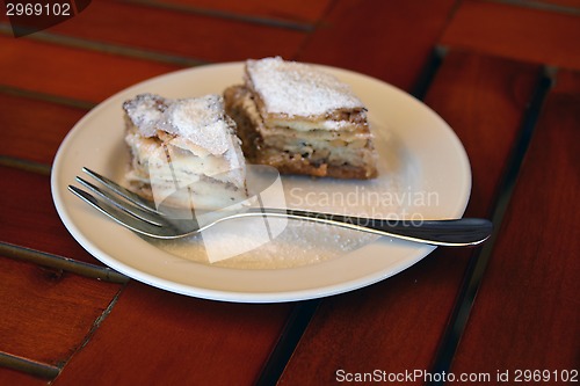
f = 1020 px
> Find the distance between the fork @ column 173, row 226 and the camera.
45.0 centimeters
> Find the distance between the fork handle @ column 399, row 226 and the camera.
43.3 centimeters
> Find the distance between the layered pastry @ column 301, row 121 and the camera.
49.7 centimeters
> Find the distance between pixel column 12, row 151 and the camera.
49.9 centimeters
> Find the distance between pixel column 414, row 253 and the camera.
42.0 centimeters
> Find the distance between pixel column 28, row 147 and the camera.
50.3 centimeters
